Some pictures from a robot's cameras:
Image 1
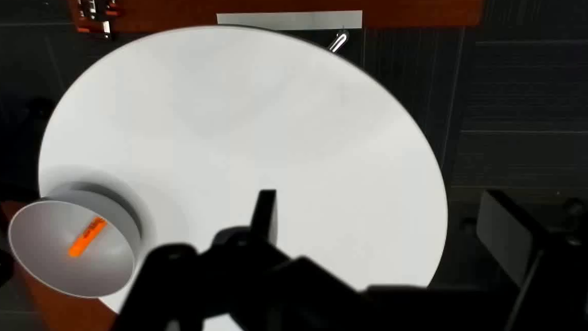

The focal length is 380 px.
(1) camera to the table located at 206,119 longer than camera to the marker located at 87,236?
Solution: No.
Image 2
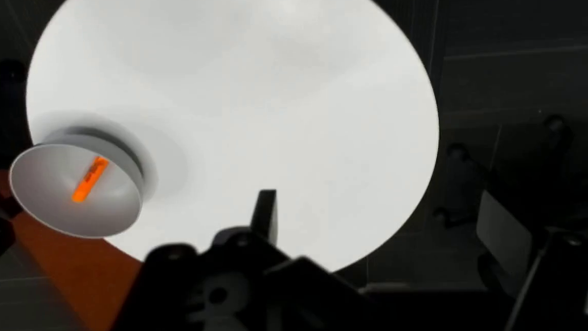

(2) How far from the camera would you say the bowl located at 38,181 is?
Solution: 0.56 m.
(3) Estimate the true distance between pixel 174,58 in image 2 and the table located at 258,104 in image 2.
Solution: 0.12 m.
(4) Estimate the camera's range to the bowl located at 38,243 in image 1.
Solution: 0.57 m.
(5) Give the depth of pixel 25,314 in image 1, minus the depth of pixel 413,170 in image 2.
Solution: 1.49 m.
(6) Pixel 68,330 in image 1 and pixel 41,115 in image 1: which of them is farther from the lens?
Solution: Pixel 68,330 in image 1.
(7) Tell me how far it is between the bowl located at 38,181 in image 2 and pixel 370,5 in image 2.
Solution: 0.53 m.
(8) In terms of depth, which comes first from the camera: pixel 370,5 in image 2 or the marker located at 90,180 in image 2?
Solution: Pixel 370,5 in image 2.
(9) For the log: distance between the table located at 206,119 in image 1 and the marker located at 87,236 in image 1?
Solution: 0.27 m.
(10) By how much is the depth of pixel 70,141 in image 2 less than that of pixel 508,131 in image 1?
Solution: 0.83 m.
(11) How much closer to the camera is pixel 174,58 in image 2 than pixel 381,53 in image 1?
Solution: 0.76 m.
